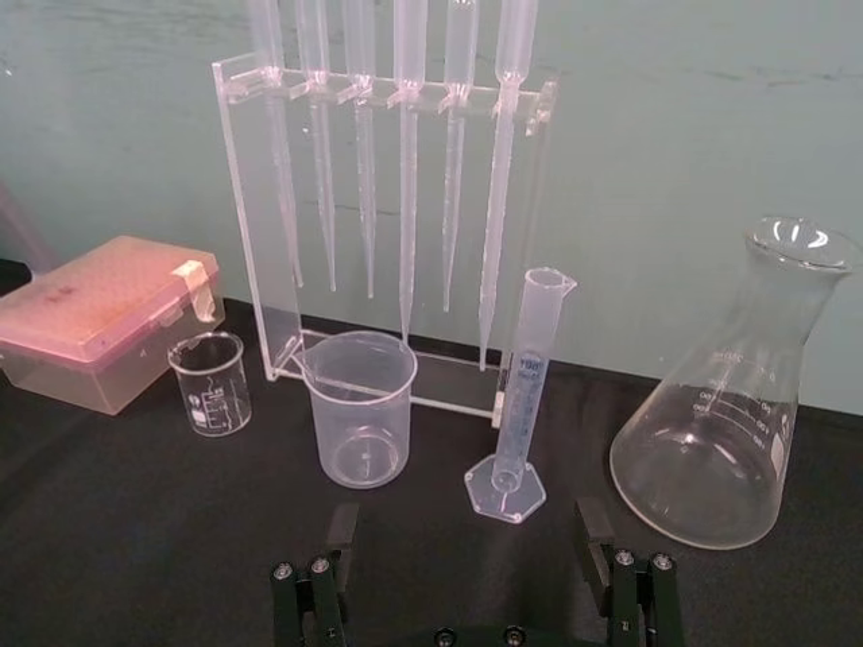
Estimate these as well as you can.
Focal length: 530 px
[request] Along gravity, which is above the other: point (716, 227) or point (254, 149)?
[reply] Point (254, 149)
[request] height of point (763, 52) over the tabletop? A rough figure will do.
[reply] 172 millimeters
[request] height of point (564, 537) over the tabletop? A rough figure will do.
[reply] 0 millimeters
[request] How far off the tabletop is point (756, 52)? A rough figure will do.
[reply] 171 millimeters
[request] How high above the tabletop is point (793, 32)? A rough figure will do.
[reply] 187 millimeters
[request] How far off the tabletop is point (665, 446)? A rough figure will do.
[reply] 40 millimeters
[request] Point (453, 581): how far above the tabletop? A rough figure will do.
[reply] 0 millimeters
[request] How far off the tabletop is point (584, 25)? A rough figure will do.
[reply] 180 millimeters
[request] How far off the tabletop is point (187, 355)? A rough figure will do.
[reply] 44 millimeters
